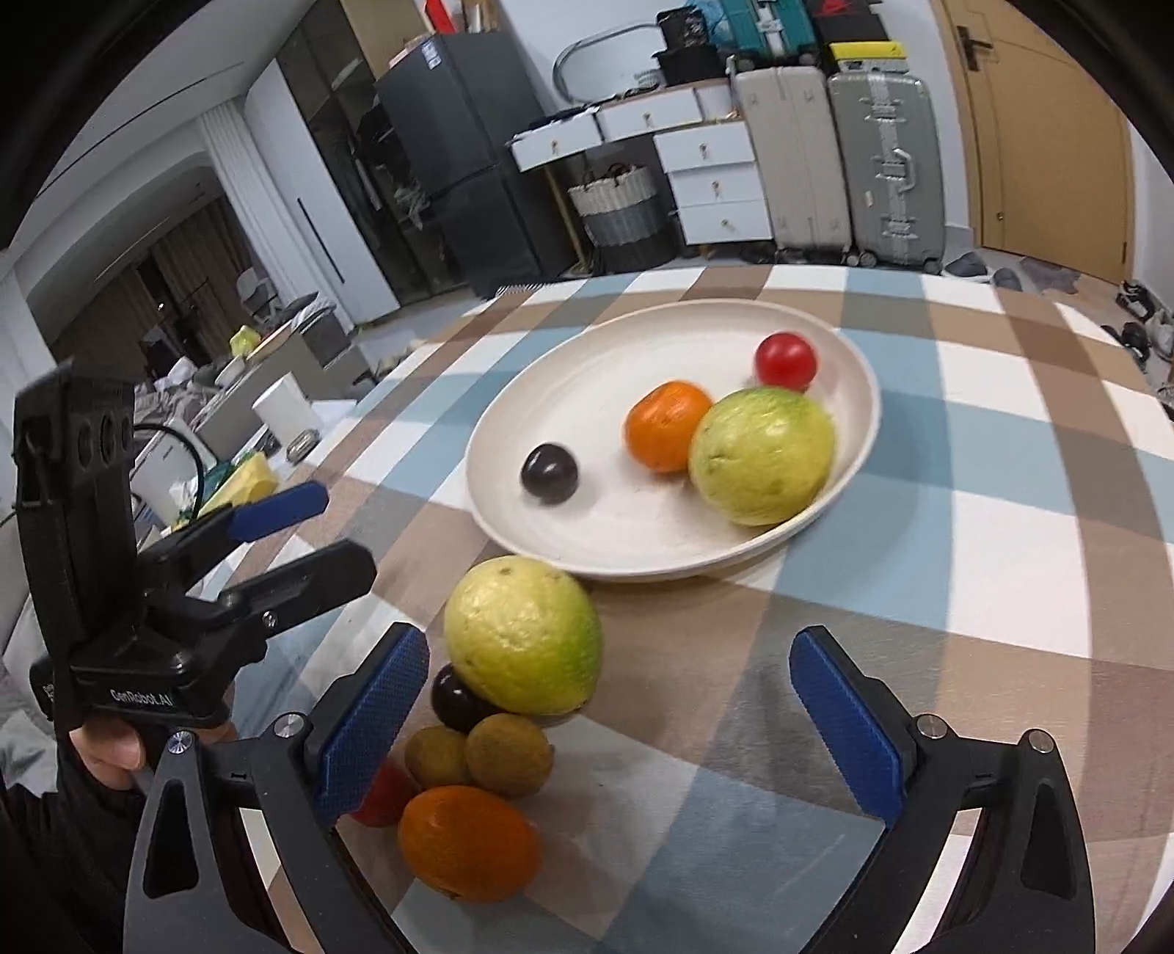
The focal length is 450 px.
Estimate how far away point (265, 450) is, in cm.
70.3
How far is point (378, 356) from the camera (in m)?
2.21
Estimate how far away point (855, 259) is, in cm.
122.2
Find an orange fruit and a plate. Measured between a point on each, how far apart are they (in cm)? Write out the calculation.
Orange fruit: at (662, 422), depth ≈ 17.2 cm
Plate: at (629, 521), depth ≈ 18.5 cm
Offset in the image plane ≈ 4.1 cm
Depth offset = 18.5 - 17.2 = 1.3 cm
Total distance = √(offset in the image plane² + depth offset²) = √(4.1² + 1.3²) = 4.3 cm
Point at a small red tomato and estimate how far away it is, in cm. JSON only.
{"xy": [784, 359], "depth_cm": 18.8}
